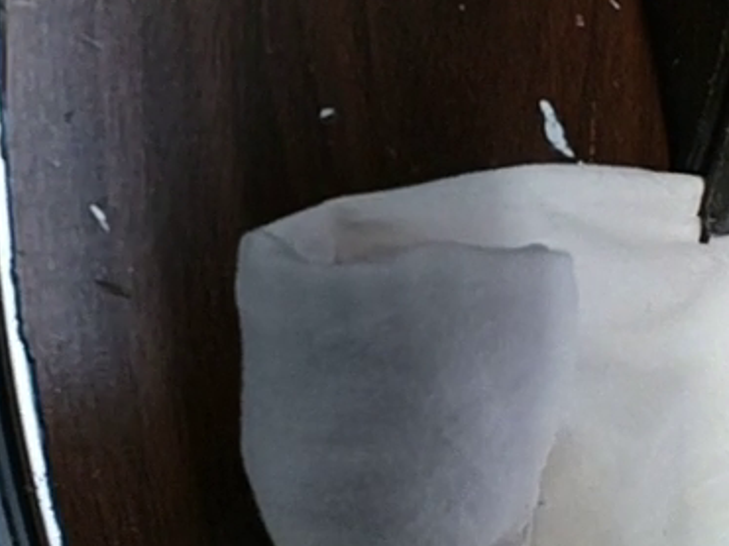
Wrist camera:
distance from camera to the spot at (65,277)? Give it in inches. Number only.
3.6
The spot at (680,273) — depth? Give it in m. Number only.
0.113
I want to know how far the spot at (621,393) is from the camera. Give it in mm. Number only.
107
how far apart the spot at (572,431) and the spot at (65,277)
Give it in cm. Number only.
8.3
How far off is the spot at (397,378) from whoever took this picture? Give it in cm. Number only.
6.9
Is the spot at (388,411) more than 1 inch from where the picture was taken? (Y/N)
Y.
